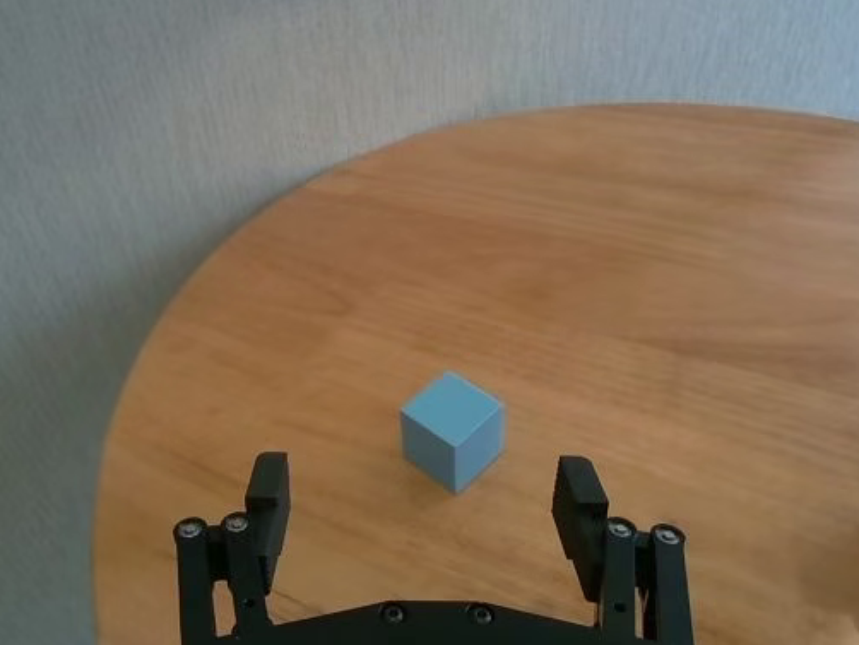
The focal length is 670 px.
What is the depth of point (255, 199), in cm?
48.4
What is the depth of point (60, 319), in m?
0.445
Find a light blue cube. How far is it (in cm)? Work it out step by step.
Position in the image: (454, 433)
Edges: (418, 395), (488, 465)
Span in pixels = sqrt((488 - 418)**2 + (465 - 395)**2) = 99 px
True span ~ 4.1 cm
Distance from the camera = focal length * true span / span in pixels = 670 * 4.1 / 99 = 27.7 cm
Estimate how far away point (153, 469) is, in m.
0.294
